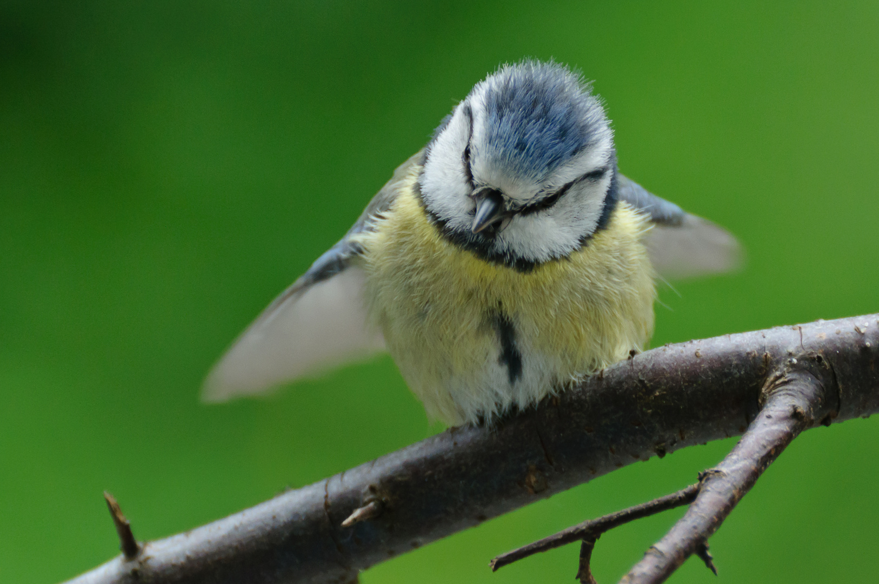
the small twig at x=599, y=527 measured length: 4 centimetres
